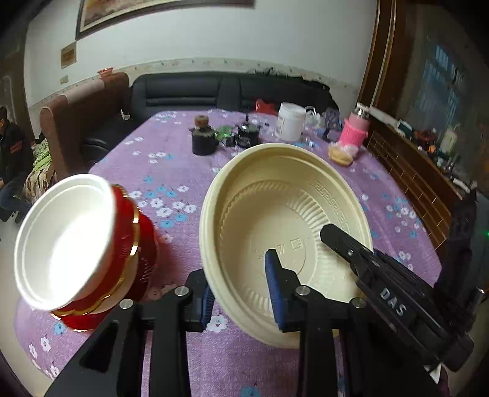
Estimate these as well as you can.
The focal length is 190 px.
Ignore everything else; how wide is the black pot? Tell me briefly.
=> The true width of the black pot is 0.058 m.
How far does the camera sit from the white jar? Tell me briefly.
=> The white jar is at a depth of 0.505 m.
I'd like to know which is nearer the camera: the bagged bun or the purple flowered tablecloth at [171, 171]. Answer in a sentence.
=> Of the purple flowered tablecloth and the bagged bun, the one nearer the lens is the purple flowered tablecloth.
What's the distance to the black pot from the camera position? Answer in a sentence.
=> From the lens, the black pot is about 0.411 m away.
